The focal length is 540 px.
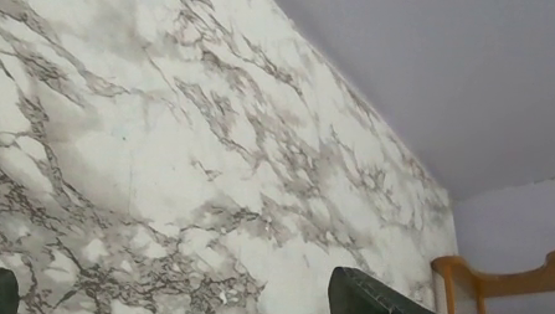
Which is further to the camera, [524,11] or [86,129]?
[524,11]

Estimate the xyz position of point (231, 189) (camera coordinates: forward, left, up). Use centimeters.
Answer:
(39.7, 3.5, -2.4)

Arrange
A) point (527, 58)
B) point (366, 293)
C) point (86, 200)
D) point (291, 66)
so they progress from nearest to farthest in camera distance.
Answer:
point (366, 293) → point (86, 200) → point (291, 66) → point (527, 58)

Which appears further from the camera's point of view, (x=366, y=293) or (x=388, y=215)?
(x=388, y=215)

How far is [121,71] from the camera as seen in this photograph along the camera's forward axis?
0.33 m

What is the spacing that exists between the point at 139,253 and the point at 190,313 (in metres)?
0.05

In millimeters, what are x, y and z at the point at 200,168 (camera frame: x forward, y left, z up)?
(370, 54, -8)

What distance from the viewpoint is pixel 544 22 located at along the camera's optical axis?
24.35 inches

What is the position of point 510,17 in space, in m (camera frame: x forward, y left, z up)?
(0.609, -0.237, 0.141)

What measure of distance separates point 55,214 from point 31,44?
0.09m

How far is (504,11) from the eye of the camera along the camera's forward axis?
0.60 metres

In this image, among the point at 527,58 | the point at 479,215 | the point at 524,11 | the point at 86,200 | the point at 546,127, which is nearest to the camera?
the point at 86,200

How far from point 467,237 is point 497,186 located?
9.9 cm

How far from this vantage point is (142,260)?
0.30m

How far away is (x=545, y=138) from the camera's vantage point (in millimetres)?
833

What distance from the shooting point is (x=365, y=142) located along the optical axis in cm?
67.6

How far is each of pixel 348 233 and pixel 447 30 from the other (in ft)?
0.81

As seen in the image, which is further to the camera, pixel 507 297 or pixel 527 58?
pixel 507 297

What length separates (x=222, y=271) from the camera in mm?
361

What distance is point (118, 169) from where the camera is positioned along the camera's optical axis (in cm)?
30.2

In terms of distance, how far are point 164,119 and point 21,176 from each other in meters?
0.12

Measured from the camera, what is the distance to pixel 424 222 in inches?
31.74

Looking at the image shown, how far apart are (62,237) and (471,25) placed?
19.96 inches
